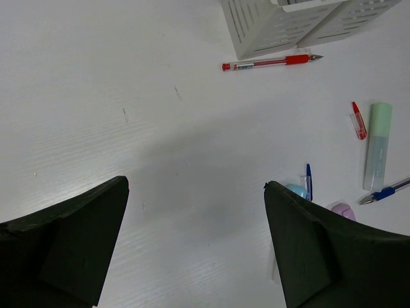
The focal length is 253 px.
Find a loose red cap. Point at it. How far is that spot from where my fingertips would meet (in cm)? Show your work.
Where the fingertips would meet: at (194, 184), depth ≈ 14.9 cm
Loose red cap: at (358, 120), depth ≈ 33.5 cm
Ahead = object depth - fingertip depth = 33.5 - 14.9 = 18.6 cm
Right of the fingertips ≈ 21.3 cm
Down from the fingertips ≈ -6.5 cm
Distance = √(ahead² + right² + down²) = √(18.6² + 21.3² + (-6.5)²) = 29.0 cm
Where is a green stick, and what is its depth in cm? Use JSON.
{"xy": [378, 146], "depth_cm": 32.5}
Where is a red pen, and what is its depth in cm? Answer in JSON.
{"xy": [269, 62], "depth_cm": 31.0}
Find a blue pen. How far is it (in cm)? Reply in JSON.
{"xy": [384, 191], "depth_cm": 33.3}
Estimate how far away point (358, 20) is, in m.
0.28
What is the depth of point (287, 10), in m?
0.21
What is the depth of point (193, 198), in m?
0.29
